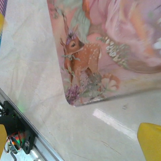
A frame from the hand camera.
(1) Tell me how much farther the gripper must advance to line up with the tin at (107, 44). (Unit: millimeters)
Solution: 57
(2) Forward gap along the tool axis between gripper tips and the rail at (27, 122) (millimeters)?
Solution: 215
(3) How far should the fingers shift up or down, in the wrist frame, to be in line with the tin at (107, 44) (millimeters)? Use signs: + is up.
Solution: 49
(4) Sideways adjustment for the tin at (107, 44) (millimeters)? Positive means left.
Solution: -34
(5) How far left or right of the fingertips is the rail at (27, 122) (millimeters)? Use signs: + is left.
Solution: 121
